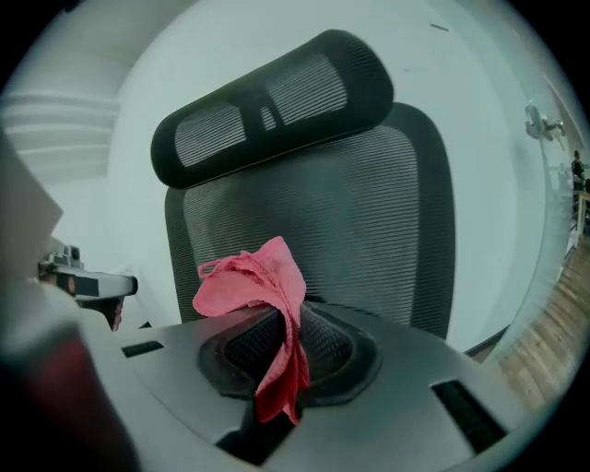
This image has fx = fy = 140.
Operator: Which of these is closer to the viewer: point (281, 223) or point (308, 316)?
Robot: point (308, 316)
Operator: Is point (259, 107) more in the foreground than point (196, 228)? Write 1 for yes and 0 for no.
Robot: 1
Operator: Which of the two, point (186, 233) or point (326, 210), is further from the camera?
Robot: point (186, 233)
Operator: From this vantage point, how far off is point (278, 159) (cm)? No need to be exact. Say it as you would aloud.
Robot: eighteen centimetres
